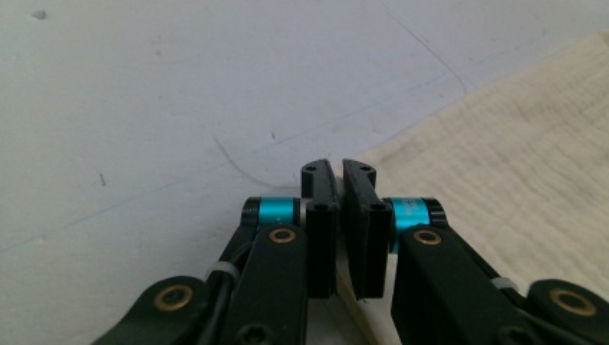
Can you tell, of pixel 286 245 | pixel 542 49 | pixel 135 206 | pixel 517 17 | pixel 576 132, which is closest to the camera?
pixel 286 245

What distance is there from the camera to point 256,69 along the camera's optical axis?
0.155 meters

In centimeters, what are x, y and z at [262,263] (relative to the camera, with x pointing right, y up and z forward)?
(-0.8, -1.8, 6.1)

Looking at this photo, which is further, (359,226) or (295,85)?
(295,85)

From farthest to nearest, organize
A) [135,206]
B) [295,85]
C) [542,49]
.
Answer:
[542,49]
[295,85]
[135,206]

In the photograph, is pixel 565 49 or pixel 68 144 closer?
pixel 68 144

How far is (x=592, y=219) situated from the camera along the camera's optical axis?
0.143m

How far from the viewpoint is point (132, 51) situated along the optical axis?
14.7 centimetres

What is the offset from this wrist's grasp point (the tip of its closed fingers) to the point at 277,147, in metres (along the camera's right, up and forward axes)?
(-0.021, 0.018, 0.018)

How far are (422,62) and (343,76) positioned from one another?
2.22 inches

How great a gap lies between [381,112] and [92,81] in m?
0.131

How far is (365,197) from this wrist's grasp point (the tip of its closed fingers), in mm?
33

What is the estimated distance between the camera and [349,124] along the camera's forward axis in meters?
0.147

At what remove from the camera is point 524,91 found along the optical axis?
0.190m

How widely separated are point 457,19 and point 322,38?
4.49 inches

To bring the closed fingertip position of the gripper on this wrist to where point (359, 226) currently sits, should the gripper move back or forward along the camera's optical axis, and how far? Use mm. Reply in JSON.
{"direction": "back", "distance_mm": 34}

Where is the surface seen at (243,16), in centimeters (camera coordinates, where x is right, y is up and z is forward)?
(-3.5, 8.9, 17.8)

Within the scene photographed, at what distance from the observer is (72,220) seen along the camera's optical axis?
10.1 centimetres

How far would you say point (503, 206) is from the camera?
0.137 m

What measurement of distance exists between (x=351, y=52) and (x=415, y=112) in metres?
0.052

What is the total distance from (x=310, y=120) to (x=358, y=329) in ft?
0.288

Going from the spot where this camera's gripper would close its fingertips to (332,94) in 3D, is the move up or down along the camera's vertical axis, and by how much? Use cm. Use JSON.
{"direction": "up", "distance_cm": 4.7}

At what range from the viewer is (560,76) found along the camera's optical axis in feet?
0.681

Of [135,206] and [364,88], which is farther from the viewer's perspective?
[364,88]

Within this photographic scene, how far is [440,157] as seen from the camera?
14.6 centimetres

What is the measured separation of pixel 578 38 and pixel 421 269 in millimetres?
293

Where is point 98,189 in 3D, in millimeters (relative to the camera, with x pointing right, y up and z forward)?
(-72, -6, 108)
